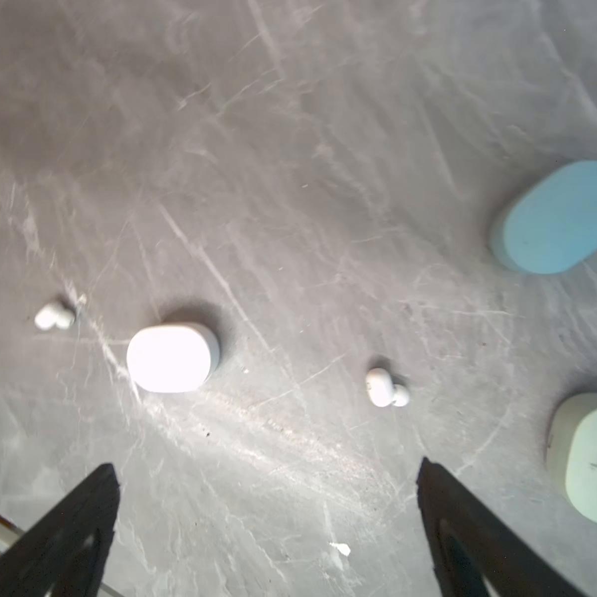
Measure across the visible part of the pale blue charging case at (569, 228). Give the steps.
Real size ≈ 4.1 cm
Endpoints: (536, 185), (589, 255)
Apparent size = √((589 − 536)² + (255 − 185)²) = 88 px
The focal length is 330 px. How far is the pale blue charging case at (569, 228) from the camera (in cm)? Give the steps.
Depth = focal length × real size ÷ apparent size = 330 × 4.1 ÷ 88 = 15.4 cm
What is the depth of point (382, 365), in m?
0.213
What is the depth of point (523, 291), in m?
0.194
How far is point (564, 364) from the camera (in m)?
0.192
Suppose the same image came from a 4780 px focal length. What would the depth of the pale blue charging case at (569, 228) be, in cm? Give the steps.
Depth = focal length × real size ÷ apparent size = 4780 × 4.1 ÷ 88 = 222.7 cm
